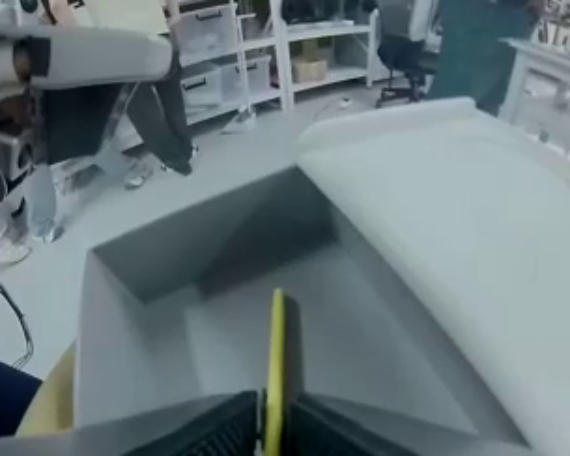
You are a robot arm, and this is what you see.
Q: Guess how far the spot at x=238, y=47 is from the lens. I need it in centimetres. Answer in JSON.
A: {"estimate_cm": 190}
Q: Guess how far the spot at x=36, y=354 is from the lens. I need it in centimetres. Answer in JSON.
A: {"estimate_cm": 101}
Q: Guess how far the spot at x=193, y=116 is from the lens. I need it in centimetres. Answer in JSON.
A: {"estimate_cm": 212}
